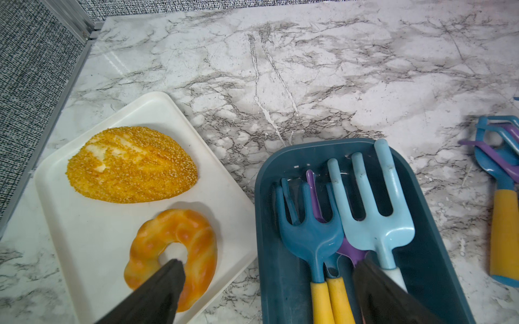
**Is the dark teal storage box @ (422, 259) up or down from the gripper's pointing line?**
Move the gripper down.

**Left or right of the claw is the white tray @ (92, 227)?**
Going by the photo, left.

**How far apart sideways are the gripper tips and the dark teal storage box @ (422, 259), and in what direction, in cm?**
About 14.8 cm right.

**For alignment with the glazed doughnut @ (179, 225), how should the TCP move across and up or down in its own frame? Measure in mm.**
You'd move 100 mm left and 67 mm down.

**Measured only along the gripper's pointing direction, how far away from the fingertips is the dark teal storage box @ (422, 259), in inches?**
2.1 in more.

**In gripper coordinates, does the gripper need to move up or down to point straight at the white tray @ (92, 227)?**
Shift down.

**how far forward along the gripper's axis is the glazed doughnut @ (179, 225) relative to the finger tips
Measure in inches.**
3.8 in from the fingertips.

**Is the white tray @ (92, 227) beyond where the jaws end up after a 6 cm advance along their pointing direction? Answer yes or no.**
yes

